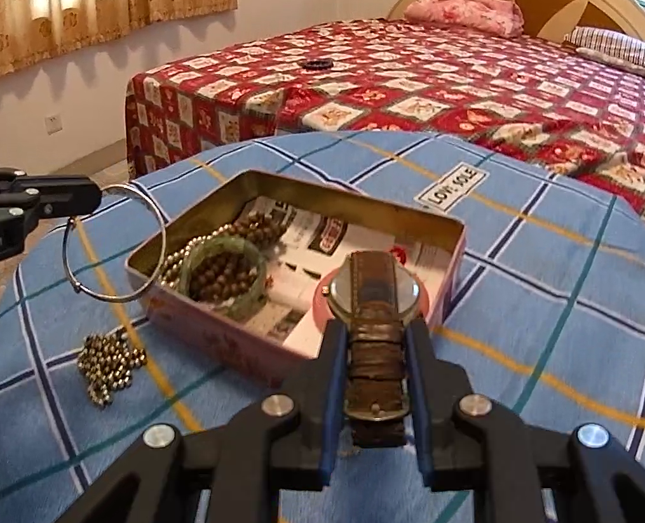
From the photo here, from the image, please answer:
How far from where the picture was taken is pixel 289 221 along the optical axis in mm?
342

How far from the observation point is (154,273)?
0.832ft

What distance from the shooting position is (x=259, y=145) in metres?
0.458

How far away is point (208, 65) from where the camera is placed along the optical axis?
3.252 feet

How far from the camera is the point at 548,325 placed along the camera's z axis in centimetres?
23.3

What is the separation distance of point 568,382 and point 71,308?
0.355 meters

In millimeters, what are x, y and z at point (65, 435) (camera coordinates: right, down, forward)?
(-161, 108, 183)

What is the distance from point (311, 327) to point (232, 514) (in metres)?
0.206

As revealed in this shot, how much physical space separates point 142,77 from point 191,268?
1.045m

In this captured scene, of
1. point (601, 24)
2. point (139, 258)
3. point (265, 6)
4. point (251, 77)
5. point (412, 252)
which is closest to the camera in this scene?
point (139, 258)

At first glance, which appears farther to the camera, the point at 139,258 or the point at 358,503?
the point at 139,258

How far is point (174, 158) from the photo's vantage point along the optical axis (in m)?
1.048

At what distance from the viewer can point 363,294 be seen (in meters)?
0.125

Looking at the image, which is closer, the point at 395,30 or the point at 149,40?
the point at 395,30

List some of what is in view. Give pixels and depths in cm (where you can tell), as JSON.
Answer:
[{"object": "bench", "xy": [574, 283], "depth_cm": 25.8}, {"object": "watch", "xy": [373, 302], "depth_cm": 12.2}, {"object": "thin silver bangle", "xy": [115, 245]}]

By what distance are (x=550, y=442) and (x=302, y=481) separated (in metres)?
0.049

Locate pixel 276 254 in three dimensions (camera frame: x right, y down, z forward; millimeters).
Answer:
(-37, -6, 316)

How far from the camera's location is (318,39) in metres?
1.294
